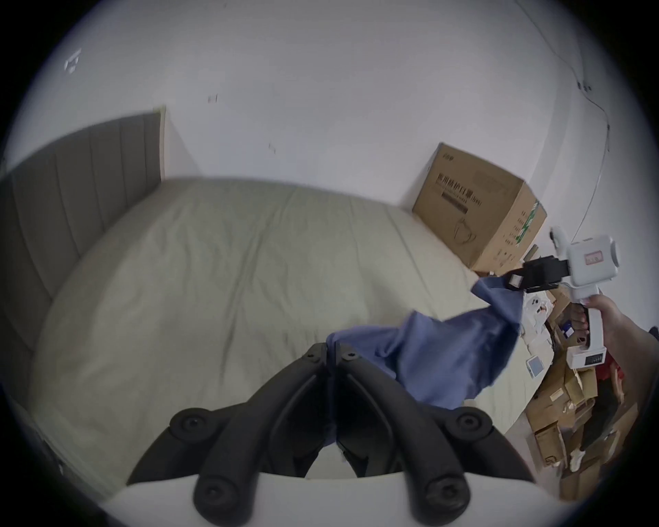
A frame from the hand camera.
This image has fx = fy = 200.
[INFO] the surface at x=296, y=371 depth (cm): 8
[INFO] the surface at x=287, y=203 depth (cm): 74
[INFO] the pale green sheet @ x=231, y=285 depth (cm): 37
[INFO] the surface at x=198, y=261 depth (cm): 39
